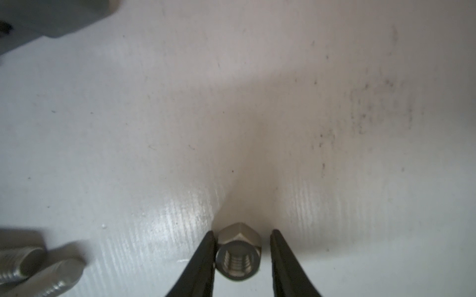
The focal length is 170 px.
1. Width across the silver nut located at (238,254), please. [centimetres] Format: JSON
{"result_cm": 2.2}
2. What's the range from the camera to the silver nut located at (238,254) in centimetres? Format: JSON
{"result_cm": 9.0}
